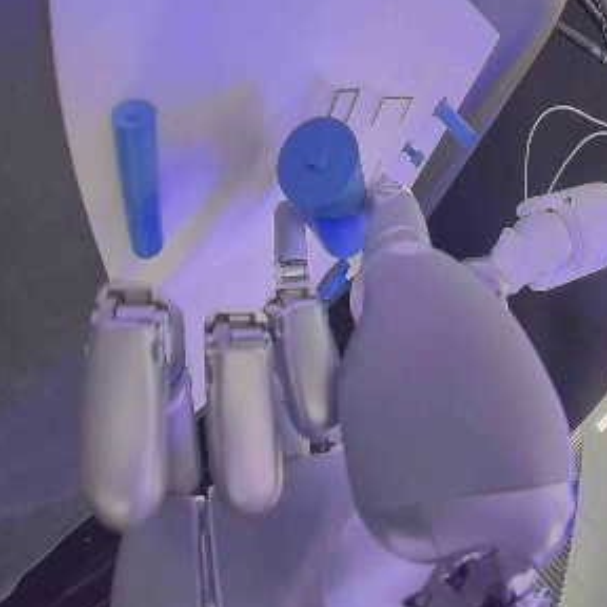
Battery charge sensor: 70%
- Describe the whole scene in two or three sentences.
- A robotic hand with smooth, pale fingers is gripping a blue cylinder above a white surface. Other blue pieces, including a long cylinder, rest on the surface nearby. Another pale robotic part and some thin white cables are visible on the right against a dark background.
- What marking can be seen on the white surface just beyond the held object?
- Dark rectangular outlines
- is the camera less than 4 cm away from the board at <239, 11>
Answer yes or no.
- No.
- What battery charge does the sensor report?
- The sensor reports a battery charge of 70%.
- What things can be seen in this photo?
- A robotic hand, several blue pieces, a white surface, another pale robotic part and thin white cables are in view.
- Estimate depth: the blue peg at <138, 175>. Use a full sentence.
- Measured from the camera, the blue peg at <138, 175> is 8.2 cm away.
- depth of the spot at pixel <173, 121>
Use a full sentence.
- The picture puts the spot at pixel <173, 121> at a depth of 9.2 cm.
